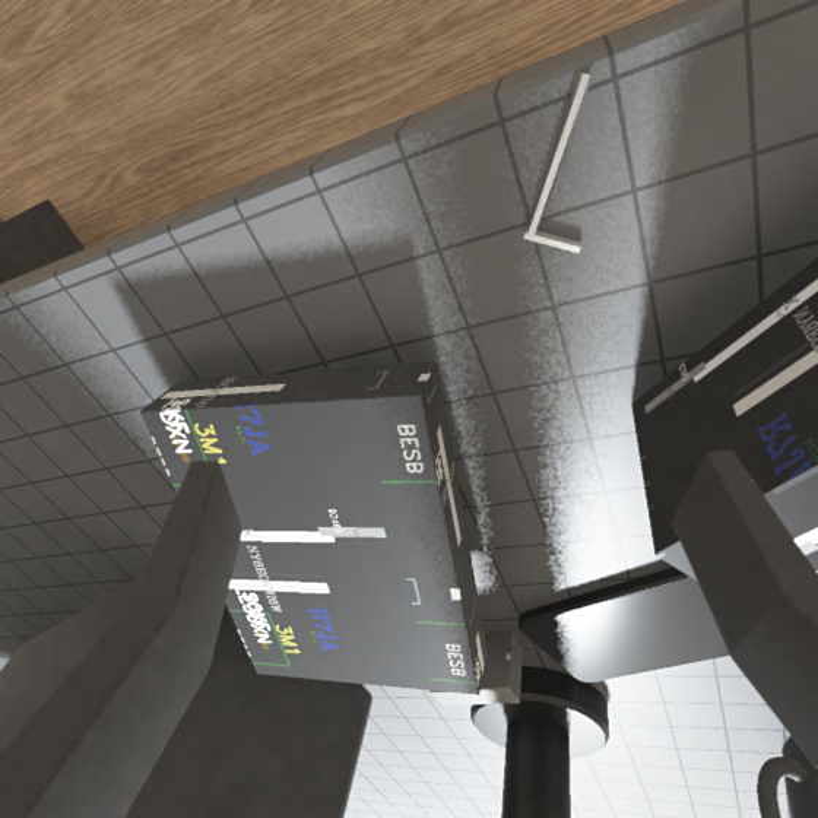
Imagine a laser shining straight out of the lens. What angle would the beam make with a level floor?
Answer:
49°
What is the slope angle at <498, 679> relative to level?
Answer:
89°
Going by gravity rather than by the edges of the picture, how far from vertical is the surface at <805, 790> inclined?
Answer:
5°
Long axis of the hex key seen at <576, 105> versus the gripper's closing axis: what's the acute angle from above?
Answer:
78°
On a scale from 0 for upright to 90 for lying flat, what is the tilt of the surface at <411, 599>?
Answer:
80°
